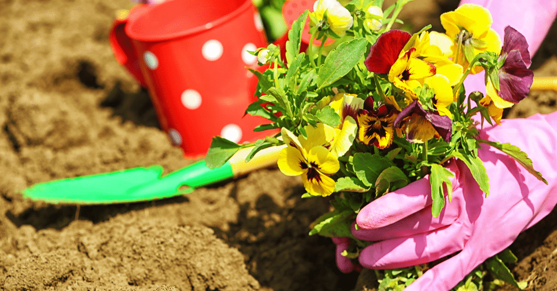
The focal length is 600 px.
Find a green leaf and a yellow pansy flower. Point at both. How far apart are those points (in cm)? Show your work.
Green leaf: pixel (516, 157), depth ≈ 39.2 cm
Yellow pansy flower: pixel (470, 33), depth ≈ 36.4 cm
Difference in the image plane ≈ 8.5 cm
Depth difference = 39.2 - 36.4 = 2.8 cm
Straight-line distance = √(difference in the image plane² + depth difference²) = √(8.5² + 2.8²) = 8.9 cm
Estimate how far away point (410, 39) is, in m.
0.339
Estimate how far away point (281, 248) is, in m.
0.534
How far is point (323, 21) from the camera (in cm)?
36.1
